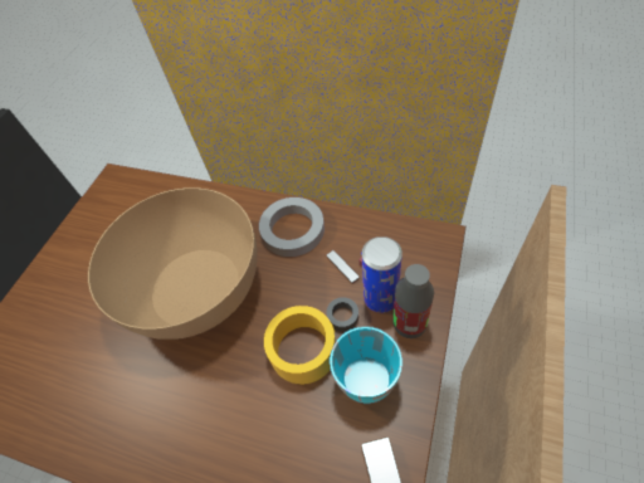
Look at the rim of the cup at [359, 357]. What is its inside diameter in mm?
86 mm.

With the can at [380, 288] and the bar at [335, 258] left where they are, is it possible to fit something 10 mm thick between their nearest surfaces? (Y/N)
Y.

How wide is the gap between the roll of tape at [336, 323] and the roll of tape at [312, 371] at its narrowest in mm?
6 mm.

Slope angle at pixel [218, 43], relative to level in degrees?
90 deg.

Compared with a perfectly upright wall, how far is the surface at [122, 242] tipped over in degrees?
12 deg.

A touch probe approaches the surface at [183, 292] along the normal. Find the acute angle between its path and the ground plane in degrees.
90 deg.

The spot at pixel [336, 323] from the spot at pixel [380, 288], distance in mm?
93 mm.

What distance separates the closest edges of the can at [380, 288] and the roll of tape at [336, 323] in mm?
16 mm.

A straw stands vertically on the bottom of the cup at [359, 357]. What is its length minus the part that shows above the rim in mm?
74 mm.

